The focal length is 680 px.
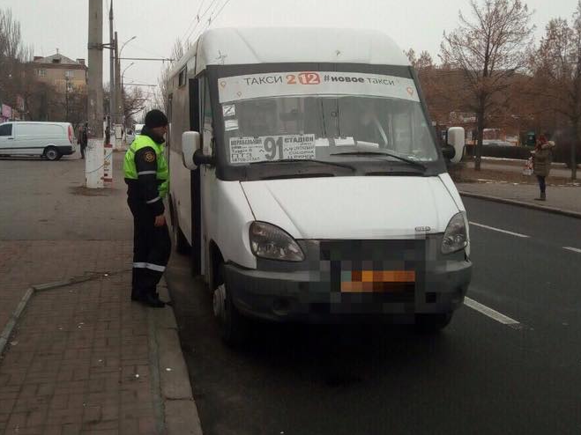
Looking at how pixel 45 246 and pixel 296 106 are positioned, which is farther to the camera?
pixel 45 246

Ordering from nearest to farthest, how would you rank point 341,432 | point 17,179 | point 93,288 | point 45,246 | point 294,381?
1. point 341,432
2. point 294,381
3. point 93,288
4. point 45,246
5. point 17,179

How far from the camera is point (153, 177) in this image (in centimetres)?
603

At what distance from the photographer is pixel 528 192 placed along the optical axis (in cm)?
2204

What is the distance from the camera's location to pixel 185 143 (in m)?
5.46

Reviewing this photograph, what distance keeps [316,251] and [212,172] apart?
58.9 inches

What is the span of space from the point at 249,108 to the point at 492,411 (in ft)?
9.40

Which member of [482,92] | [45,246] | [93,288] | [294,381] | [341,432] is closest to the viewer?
[341,432]

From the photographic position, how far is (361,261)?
14.6ft

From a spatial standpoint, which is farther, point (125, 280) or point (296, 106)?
point (125, 280)

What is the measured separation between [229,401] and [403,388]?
1151 millimetres

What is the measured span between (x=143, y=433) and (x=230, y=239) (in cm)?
159

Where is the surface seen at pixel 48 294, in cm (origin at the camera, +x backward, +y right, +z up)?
(-660, -238, -76)

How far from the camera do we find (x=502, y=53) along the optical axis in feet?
103

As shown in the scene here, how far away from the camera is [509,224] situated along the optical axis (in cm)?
1391

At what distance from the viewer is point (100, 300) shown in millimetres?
6448

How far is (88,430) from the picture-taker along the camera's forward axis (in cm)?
372

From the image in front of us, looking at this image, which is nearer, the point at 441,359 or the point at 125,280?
the point at 441,359

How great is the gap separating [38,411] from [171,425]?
82cm

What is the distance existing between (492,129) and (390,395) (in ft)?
105

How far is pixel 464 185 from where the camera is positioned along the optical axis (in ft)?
80.0

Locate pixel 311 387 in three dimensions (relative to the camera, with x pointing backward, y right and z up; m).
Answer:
(-4.62, 0.14, -1.13)

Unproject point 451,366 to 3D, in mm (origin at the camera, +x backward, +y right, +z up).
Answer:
(-5027, 1158, -1074)
